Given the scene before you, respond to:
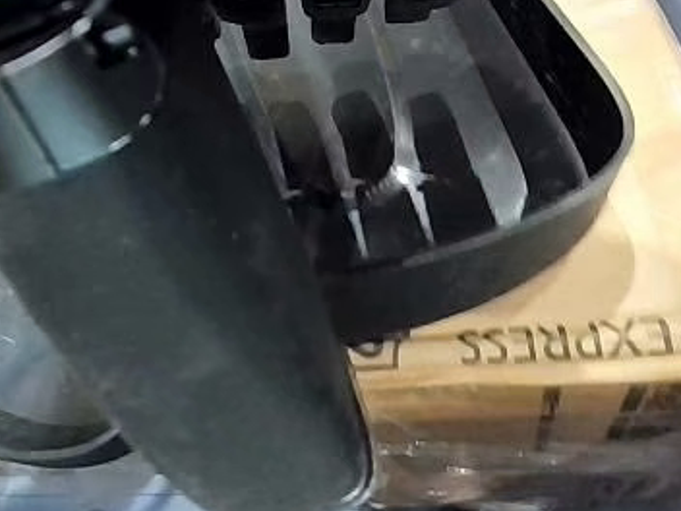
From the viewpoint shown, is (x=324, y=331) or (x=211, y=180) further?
(x=324, y=331)

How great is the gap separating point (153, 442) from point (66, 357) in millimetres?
21

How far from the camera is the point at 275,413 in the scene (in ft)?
0.297

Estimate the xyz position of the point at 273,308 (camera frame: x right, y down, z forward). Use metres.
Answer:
(-0.009, 0.007, 0.081)

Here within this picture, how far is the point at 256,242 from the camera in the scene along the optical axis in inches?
2.99

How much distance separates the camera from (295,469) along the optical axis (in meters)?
0.099

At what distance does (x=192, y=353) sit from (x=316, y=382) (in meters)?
0.023

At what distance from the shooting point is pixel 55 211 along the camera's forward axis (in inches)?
2.31

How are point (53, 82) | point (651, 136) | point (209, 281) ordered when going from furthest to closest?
point (651, 136), point (209, 281), point (53, 82)

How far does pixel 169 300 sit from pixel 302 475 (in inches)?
1.75

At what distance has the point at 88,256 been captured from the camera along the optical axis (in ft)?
0.207

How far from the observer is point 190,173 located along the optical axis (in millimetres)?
65

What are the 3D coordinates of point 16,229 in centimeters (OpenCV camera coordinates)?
(-3.5, -0.3, 6.0)

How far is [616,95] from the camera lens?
0.546 feet

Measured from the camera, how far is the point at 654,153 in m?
0.178

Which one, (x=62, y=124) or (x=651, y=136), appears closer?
(x=62, y=124)

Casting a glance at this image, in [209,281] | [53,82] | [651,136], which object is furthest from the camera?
[651,136]

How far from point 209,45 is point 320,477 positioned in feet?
0.236

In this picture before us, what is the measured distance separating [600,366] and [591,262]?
2.7 centimetres

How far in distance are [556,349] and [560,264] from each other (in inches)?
0.90

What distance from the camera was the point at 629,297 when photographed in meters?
0.161

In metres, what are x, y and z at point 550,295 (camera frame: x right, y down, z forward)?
(0.055, 0.010, 0.165)
